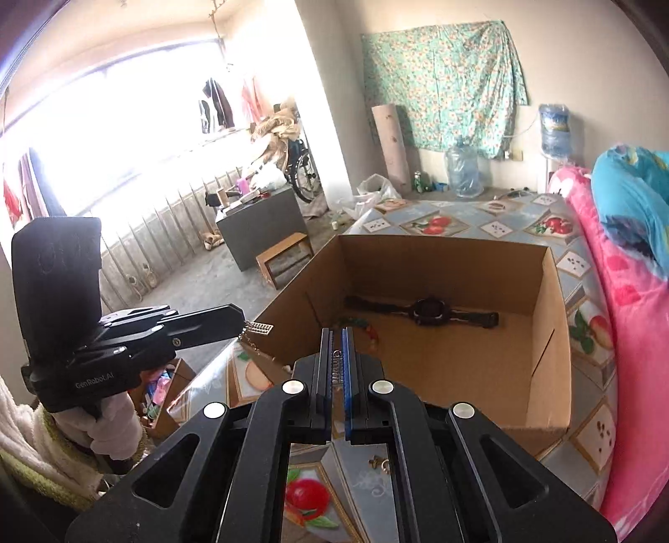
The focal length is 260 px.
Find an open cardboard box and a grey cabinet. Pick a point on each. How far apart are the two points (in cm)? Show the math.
Open cardboard box: at (551, 334), depth ~ 17.0 cm
Grey cabinet: at (259, 225), depth ~ 156.5 cm
Gap across the image ~ 80.1 cm
Depth gap = 156.5 - 17.0 = 139.5 cm
Total distance = sqrt(gap across the image**2 + depth gap**2) = sqrt(80.1**2 + 139.5**2) = 160.9 cm
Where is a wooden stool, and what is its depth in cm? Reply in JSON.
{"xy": [284, 257], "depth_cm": 143.4}
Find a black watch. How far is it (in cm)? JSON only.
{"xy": [430, 310], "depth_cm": 33.0}
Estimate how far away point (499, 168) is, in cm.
165.4
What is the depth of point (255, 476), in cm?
4.3
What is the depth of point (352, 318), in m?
0.373
